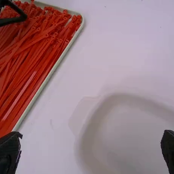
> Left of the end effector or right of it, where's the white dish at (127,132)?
right
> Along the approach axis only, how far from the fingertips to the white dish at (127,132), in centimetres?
11.2 cm
